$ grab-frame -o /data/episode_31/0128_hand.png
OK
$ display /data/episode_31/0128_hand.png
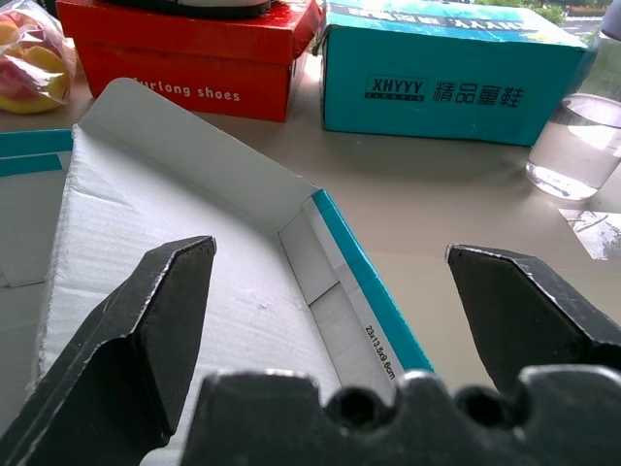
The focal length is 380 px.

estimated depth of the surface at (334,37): 13 in
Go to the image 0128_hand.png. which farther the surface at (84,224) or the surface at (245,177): the surface at (245,177)
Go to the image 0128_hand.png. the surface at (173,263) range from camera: 3 in
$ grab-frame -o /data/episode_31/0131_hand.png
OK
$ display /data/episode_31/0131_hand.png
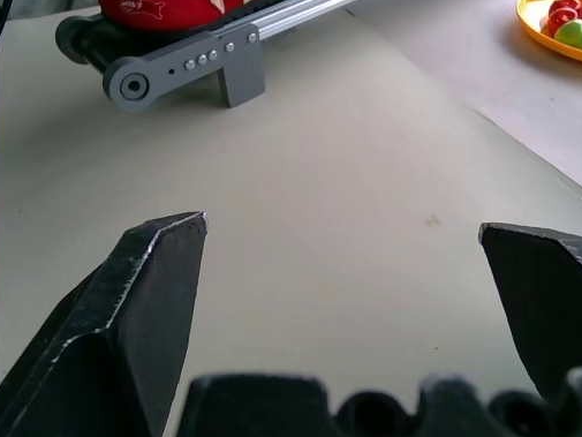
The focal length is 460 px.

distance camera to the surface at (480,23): 20 in
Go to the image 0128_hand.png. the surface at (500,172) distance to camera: 14 in
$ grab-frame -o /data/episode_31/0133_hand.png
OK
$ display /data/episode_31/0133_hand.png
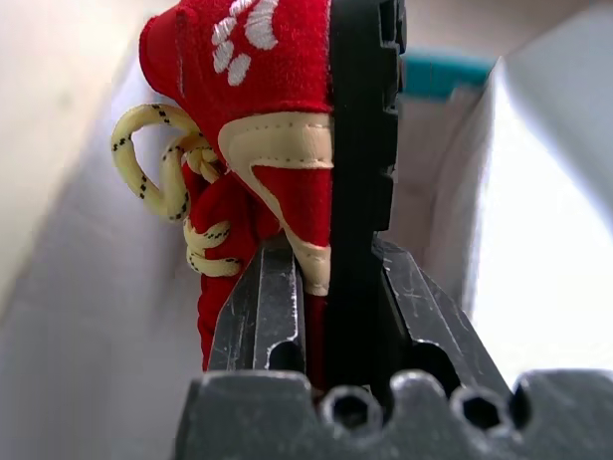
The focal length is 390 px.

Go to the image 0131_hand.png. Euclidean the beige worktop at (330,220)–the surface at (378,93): 7 in
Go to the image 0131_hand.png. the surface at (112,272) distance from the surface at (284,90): 15 in
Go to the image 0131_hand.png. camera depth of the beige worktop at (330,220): 13 in
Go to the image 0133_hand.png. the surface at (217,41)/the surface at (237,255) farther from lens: the surface at (237,255)
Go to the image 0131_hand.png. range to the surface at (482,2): 22 in
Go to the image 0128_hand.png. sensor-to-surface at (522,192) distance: 13 in
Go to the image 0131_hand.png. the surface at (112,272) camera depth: 3 in
